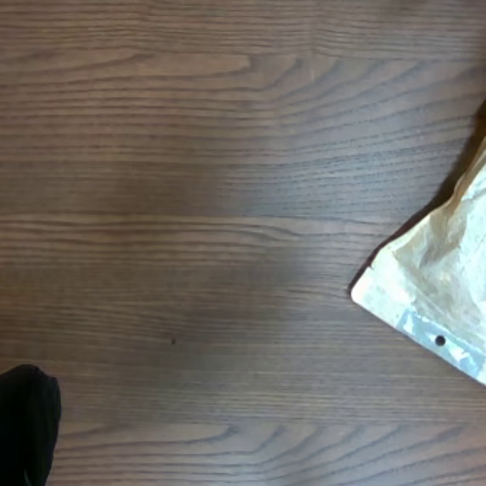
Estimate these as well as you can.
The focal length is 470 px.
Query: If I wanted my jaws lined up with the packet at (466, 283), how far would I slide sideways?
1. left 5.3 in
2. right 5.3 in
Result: 2
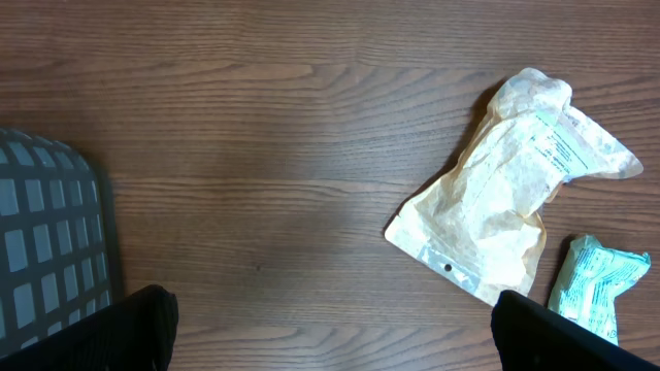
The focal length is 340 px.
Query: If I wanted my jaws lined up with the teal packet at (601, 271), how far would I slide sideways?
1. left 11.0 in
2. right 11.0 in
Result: 2
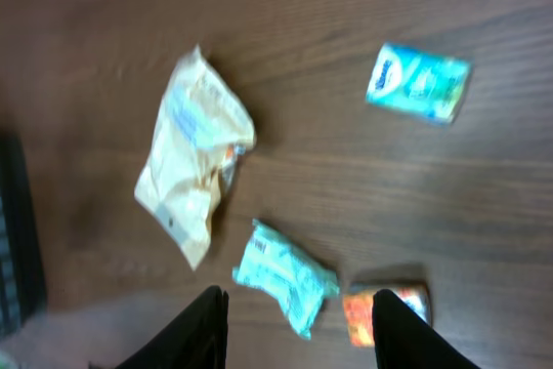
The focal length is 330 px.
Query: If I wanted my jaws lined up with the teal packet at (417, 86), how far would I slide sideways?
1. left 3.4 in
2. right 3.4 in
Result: 2
